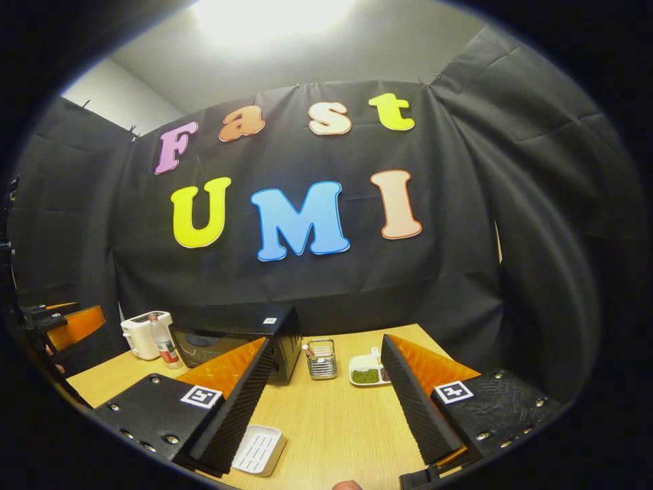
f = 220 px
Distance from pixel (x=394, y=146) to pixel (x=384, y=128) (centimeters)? Around 11.8 cm.
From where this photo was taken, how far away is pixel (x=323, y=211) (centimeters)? Around 78.9 cm.
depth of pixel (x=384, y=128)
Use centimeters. Around 81.3 cm.
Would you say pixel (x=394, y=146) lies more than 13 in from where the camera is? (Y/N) Y.
